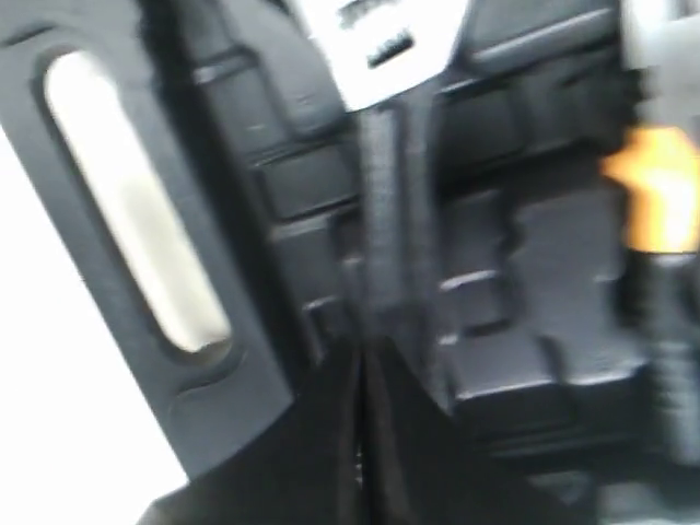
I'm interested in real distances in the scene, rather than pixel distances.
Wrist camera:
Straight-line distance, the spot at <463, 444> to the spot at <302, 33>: 10.0 centimetres.
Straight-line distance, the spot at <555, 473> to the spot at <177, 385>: 11.3 centimetres.
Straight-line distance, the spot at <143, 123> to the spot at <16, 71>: 3.7 centimetres.
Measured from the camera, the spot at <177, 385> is 16.1 centimetres away.
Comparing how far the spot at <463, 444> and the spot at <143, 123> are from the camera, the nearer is the spot at <463, 444>.
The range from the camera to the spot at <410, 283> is 14.1 centimetres.
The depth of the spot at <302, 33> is 13.1 centimetres.
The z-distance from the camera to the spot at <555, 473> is 15.7 centimetres.
